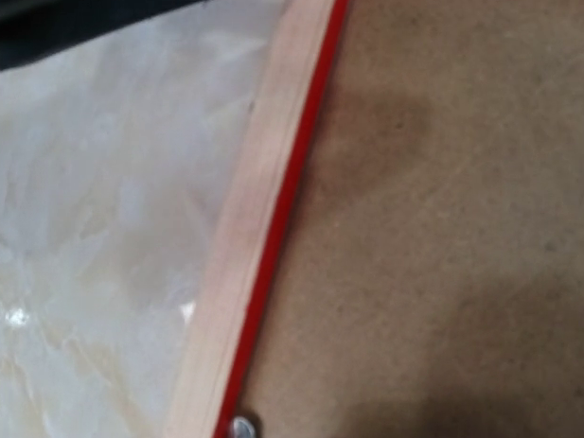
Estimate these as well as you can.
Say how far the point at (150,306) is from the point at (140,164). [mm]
~48 mm
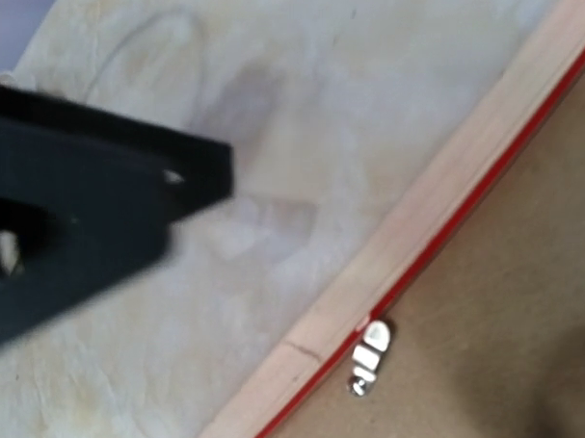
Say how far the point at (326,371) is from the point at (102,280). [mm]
~93 mm
